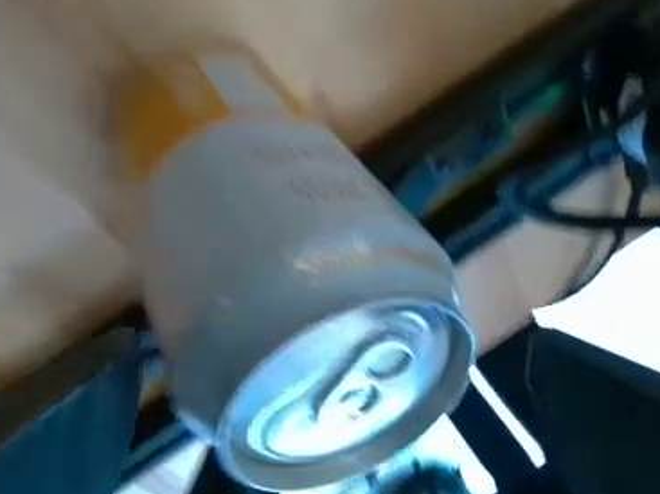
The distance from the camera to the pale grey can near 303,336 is 10.7 cm.
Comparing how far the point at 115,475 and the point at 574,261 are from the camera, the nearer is the point at 115,475.
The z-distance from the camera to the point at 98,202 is 20.9 cm.
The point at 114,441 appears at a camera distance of 8.9 cm.
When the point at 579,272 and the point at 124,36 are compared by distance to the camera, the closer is the point at 124,36.
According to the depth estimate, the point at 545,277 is 33.6 cm from the camera.
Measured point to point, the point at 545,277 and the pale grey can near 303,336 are 26.1 cm apart.
